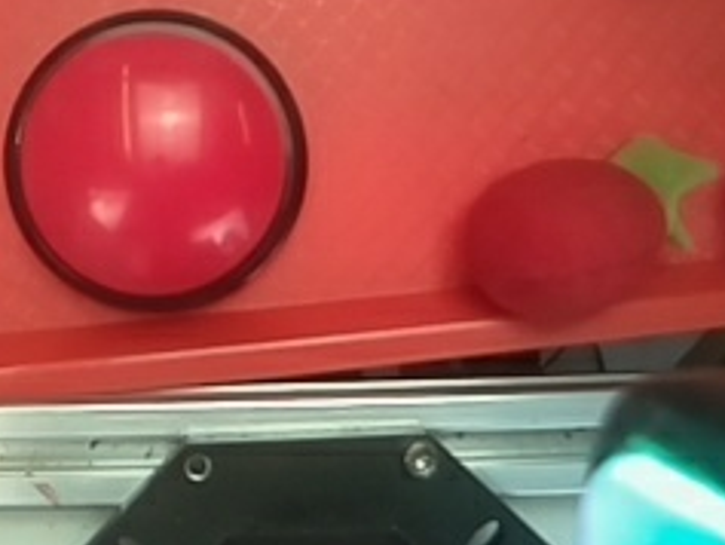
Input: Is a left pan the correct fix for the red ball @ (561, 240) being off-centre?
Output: no
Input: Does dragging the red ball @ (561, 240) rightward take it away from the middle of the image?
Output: yes
